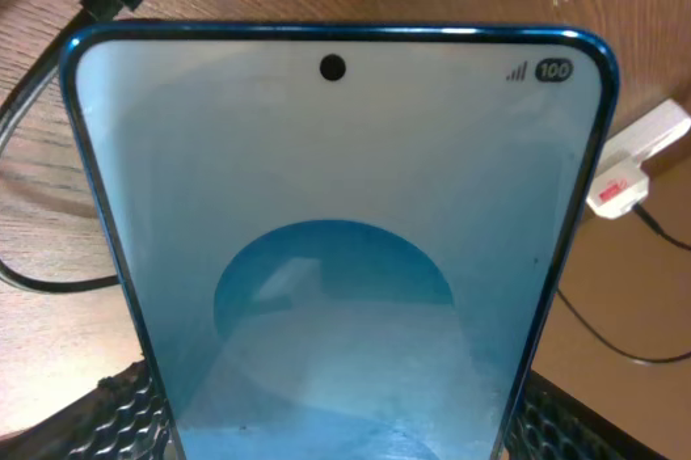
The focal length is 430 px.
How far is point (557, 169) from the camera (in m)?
0.06
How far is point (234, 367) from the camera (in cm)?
8.2
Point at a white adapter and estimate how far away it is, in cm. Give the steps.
Location: (619, 190)
Edges: (597, 214), (670, 99)
Span in the image = sqrt((670 - 597)^2 + (214 - 99)^2) = 136 px
Actual span ≈ 11.5 cm
Distance = focal length * actual span / span in the image = 430 * 11.5 / 136 = 36.4 cm
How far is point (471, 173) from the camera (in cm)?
6.2
